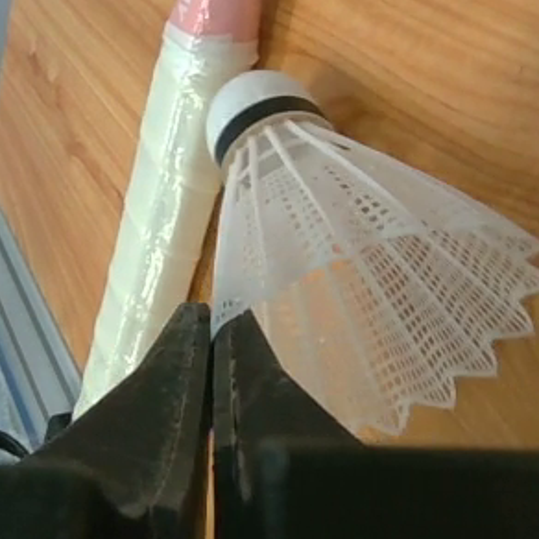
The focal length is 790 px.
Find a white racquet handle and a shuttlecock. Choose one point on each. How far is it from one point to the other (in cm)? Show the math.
White racquet handle: at (174, 181), depth ≈ 21.5 cm
Shuttlecock: at (316, 257), depth ≈ 13.5 cm
Offset across the image ≈ 3.3 cm
Depth offset = 21.5 − 13.5 = 8.0 cm
Straight-line distance = √(offset across the image² + depth offset²) = √(3.3² + 8.0²) = 8.7 cm
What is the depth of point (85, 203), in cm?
31.3
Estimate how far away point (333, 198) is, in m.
0.142
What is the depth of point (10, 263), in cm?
39.6
